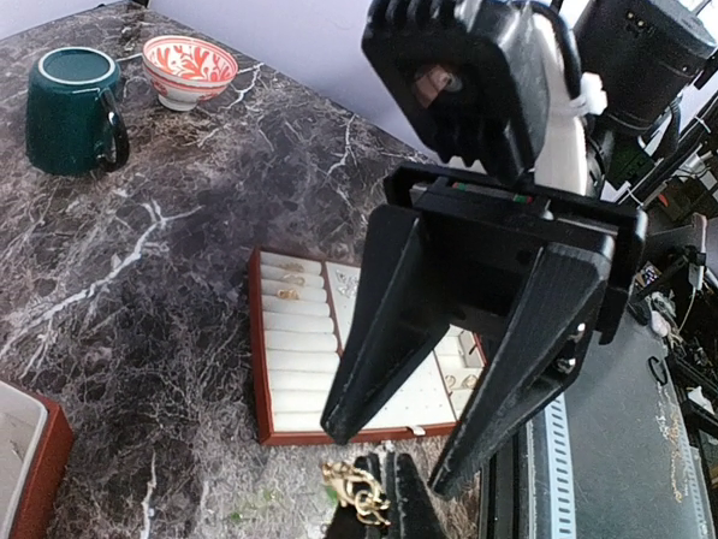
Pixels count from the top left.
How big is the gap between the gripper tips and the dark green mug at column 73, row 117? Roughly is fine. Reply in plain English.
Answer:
Around 328 millimeters to the dark green mug at column 73, row 117.
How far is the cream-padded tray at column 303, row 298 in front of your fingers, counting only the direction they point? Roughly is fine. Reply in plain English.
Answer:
210 millimeters more.
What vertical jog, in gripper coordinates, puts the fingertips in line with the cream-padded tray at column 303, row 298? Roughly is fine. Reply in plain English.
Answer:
For the arm to point straight at the cream-padded tray at column 303, row 298, its up/down shift in gripper coordinates is 74 millimeters down.
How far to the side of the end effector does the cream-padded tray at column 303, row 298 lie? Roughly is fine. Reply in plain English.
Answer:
I'd say 58 millimeters left.
